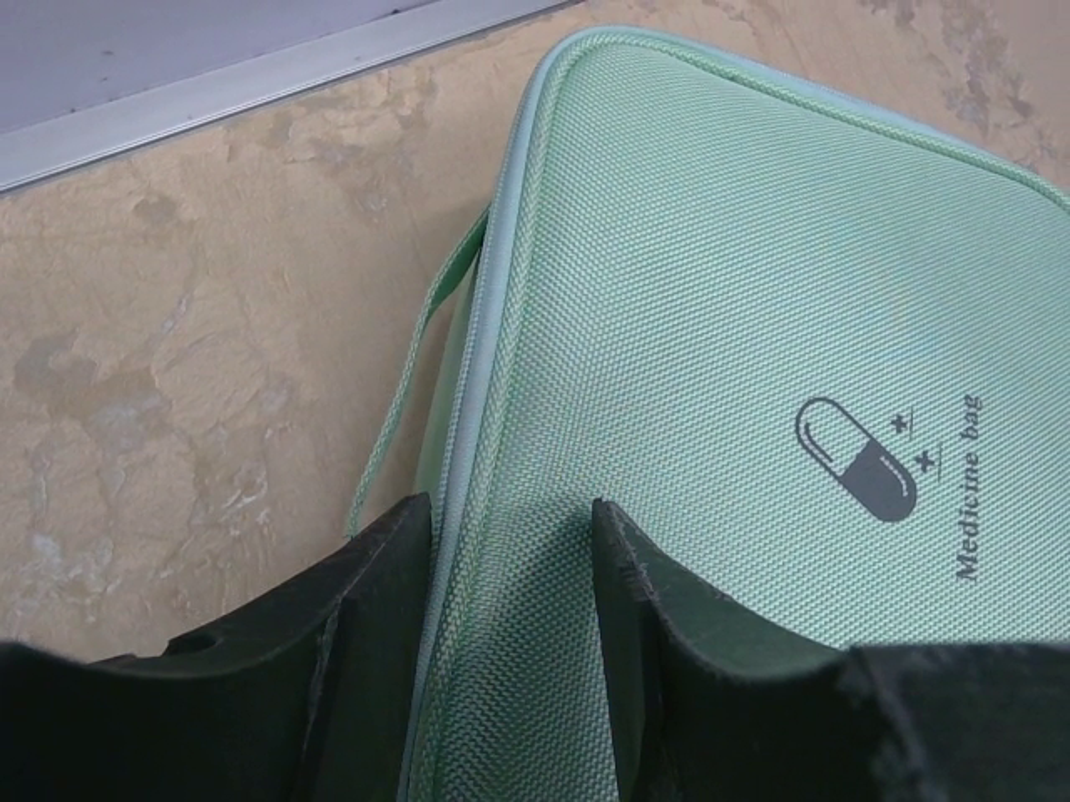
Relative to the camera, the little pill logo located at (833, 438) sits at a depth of 0.166 m.
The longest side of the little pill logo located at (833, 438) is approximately 0.039 m.
